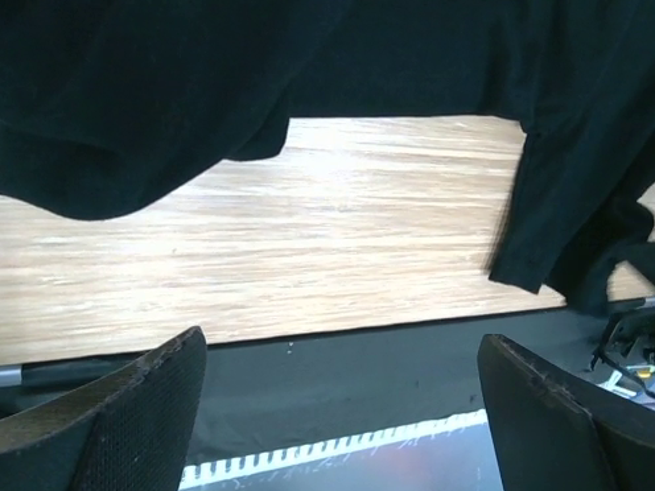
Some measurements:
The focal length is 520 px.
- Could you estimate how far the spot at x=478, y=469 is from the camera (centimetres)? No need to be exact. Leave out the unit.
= 52
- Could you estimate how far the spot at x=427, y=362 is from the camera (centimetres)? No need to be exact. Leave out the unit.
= 41
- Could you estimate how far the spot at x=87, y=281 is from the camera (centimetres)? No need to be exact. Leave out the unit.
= 28
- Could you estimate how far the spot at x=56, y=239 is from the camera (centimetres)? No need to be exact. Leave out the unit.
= 26
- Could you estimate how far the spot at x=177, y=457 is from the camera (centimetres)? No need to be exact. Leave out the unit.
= 12
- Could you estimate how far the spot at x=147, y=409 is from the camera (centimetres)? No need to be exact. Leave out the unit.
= 10
